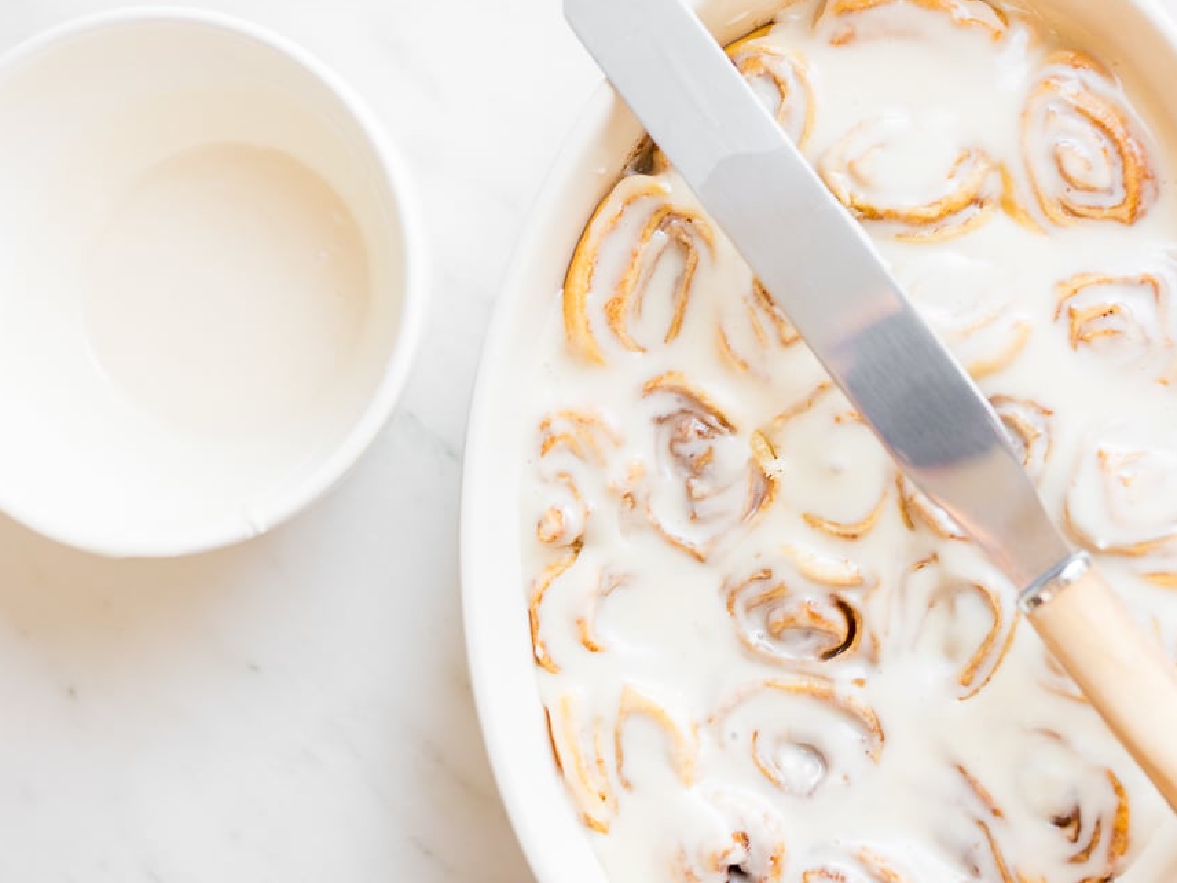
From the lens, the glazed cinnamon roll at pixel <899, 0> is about 57.7 centimeters away.
